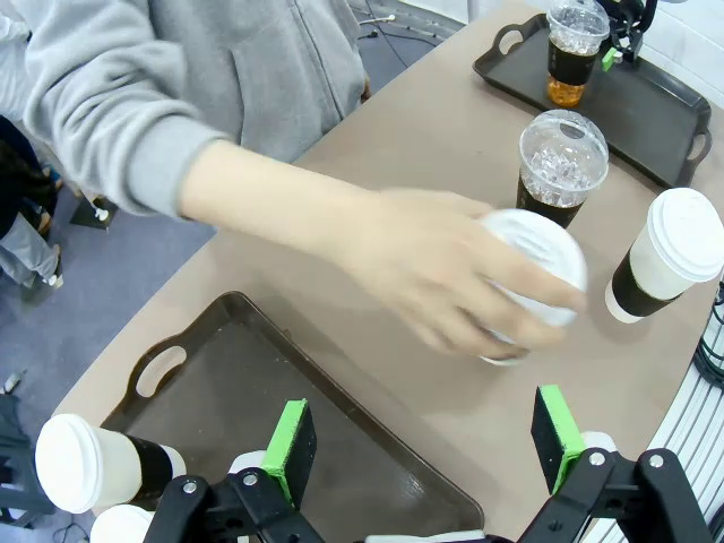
If I'm looking through this camera, how far away is point [95, 318]? No need to be exact. 161 centimeters
At what distance from the camera does point [58, 293] appear? No need to be exact. 171 centimeters
Judging from the image, how far is point [380, 325] from point [683, 212]? No need to be exact. 33 centimeters
If you measured straight from point [652, 253] to point [95, 318] with a ruler, what would you get? No need to be exact. 199 centimeters
Going by depth from the camera, is point [368, 345] the nearer one relative to point [527, 462]? Yes or no? no
What's the range from the camera to point [380, 325]? No need to be exact. 46 centimeters
What distance is point [652, 253] from the camera at? No need to be exact. 29 centimeters
What is the depth value of point [683, 212]? No need to be exact. 28 centimeters
